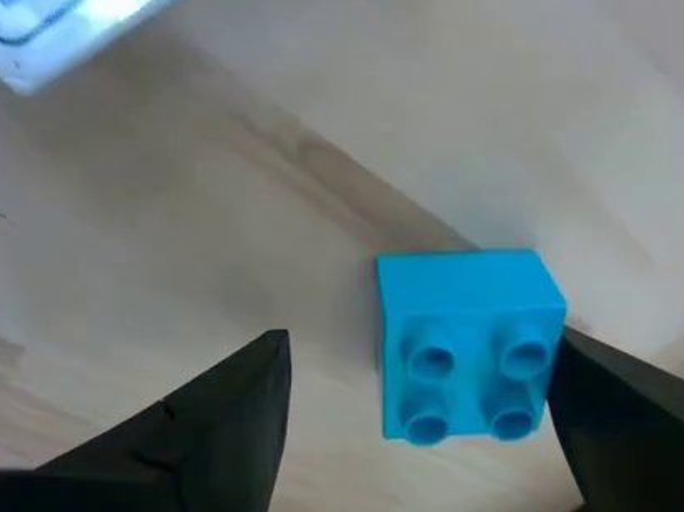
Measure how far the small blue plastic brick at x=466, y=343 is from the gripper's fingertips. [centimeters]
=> 1.1 centimeters
